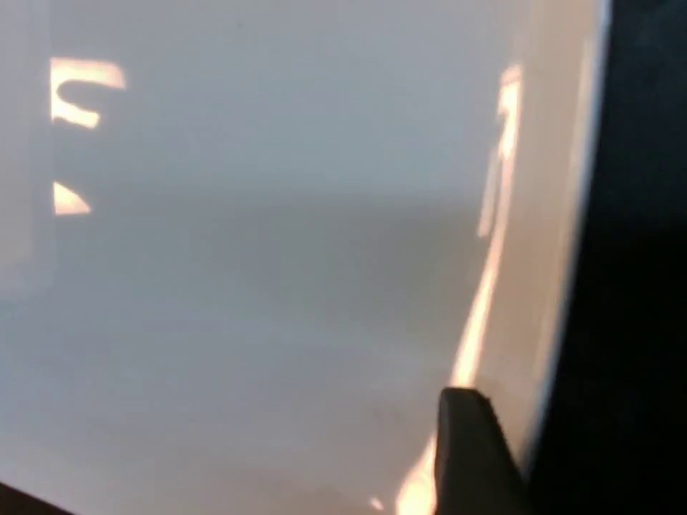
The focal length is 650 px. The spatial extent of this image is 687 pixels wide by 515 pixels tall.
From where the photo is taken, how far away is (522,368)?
5.52 inches

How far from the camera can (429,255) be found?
14.5 centimetres

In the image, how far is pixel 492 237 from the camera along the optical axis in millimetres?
138

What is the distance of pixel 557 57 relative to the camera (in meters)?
0.126

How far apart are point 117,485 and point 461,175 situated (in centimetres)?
13.6

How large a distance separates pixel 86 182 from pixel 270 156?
6.2cm

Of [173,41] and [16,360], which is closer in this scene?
[173,41]

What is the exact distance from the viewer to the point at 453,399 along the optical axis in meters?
0.106

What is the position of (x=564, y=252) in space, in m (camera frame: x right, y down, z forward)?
(0.045, -0.001, 0.132)

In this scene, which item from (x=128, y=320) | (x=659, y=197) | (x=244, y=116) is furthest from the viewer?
(x=128, y=320)

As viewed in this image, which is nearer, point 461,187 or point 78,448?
point 461,187

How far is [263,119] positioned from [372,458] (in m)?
0.087

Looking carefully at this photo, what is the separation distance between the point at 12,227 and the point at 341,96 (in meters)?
0.120

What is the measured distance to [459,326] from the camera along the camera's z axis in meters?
0.146

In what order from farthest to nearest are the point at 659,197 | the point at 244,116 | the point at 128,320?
the point at 128,320
the point at 244,116
the point at 659,197

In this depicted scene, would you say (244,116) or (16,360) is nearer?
(244,116)

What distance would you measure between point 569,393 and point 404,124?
6.8 centimetres

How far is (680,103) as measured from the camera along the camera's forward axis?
0.121m

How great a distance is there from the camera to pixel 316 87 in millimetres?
148

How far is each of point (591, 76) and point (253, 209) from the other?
8.1cm

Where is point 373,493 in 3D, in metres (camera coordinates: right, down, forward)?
(0.008, 0.059, 0.162)

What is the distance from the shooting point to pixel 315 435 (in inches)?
6.58

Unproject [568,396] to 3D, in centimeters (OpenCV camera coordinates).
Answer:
(4.8, 3.0, 14.0)
